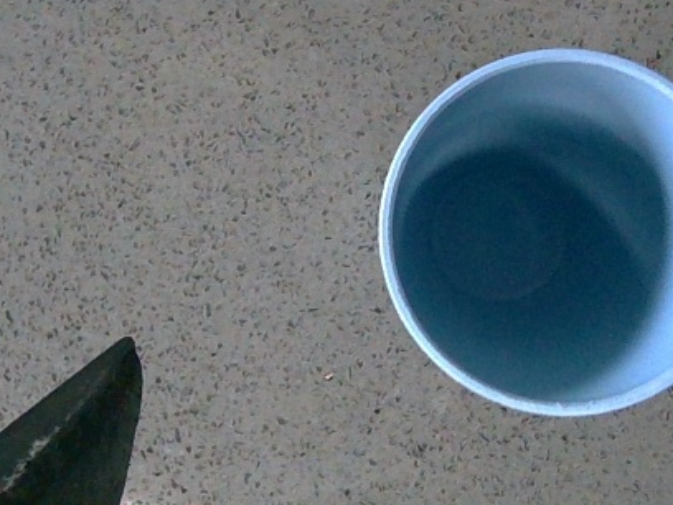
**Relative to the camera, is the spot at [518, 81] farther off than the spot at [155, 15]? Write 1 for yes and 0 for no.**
0

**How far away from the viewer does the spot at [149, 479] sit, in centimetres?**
24.6

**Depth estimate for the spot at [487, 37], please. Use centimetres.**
24.0

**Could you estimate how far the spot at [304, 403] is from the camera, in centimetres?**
24.2

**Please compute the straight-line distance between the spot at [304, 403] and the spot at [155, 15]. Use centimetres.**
15.8

